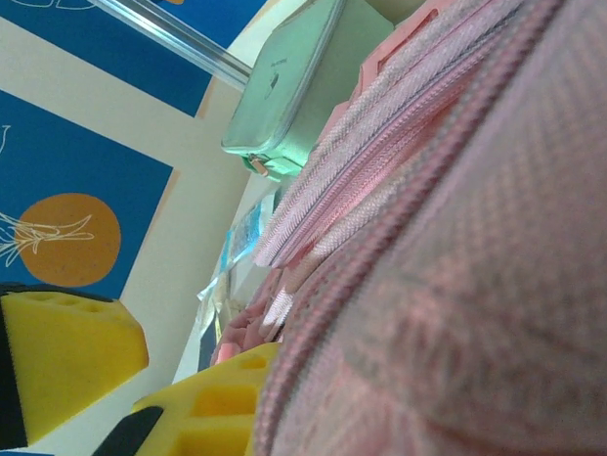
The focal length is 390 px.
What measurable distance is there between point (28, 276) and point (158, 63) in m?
0.432

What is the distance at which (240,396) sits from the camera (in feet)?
0.234

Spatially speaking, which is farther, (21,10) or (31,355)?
(21,10)

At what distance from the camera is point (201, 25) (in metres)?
0.685

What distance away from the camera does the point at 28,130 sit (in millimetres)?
613

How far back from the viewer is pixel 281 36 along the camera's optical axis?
1.855 feet

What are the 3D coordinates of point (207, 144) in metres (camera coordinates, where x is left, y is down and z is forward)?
(0.187, -0.163, 0.750)

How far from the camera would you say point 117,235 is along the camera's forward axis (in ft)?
2.221

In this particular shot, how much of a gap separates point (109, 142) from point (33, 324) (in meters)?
0.607

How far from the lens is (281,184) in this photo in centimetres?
59.3

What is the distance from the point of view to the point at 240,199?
30.74 inches

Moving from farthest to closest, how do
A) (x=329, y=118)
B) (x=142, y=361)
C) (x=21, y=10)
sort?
1. (x=21, y=10)
2. (x=329, y=118)
3. (x=142, y=361)

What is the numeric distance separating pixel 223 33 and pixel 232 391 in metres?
0.734

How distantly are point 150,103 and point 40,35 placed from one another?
0.615ft

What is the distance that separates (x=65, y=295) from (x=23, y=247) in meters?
0.576

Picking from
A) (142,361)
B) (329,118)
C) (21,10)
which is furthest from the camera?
(21,10)

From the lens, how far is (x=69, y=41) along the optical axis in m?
0.638

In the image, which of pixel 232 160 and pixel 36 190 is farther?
pixel 232 160

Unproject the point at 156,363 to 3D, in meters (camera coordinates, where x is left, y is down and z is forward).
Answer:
(0.274, 0.253, 0.712)

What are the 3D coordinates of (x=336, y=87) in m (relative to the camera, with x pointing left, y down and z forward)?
(-0.038, -0.160, 0.438)

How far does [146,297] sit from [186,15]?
1.672 ft

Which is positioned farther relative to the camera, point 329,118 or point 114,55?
point 114,55

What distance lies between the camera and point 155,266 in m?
0.708
